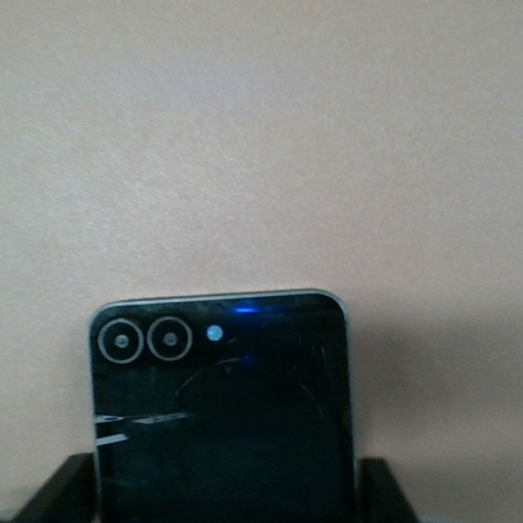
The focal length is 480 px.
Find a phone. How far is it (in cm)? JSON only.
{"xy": [226, 461], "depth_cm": 12.9}
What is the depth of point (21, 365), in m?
0.14
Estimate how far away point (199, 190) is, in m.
0.14
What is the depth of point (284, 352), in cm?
12.9
